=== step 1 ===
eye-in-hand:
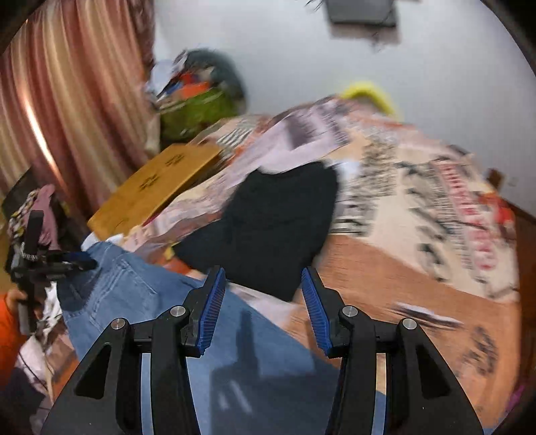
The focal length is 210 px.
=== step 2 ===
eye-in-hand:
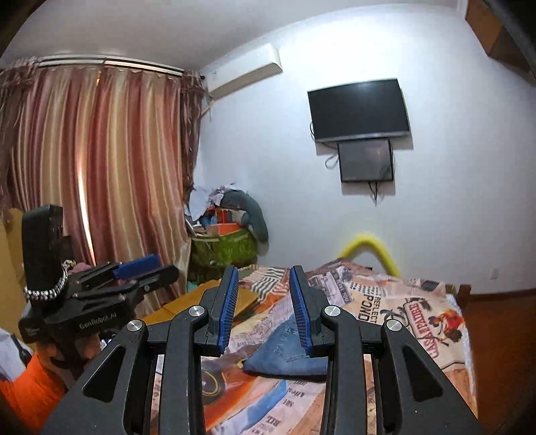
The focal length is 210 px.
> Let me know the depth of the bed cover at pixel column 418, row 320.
46.6 centimetres
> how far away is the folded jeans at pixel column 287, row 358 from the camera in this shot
42.1 centimetres
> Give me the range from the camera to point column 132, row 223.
148.4 centimetres
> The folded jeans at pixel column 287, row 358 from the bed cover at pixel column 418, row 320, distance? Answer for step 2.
43.9 centimetres
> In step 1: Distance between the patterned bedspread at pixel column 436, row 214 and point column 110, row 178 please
177.0 centimetres
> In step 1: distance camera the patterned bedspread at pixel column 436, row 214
26.7 centimetres
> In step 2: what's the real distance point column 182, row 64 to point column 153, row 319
242.9 centimetres
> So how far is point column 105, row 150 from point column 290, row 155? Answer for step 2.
157.4 centimetres
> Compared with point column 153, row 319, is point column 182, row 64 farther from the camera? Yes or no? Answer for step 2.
yes
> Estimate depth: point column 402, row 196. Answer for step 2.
123.4 centimetres
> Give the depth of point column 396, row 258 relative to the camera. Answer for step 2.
133.7 centimetres
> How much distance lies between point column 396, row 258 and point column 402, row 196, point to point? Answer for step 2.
48.1 centimetres
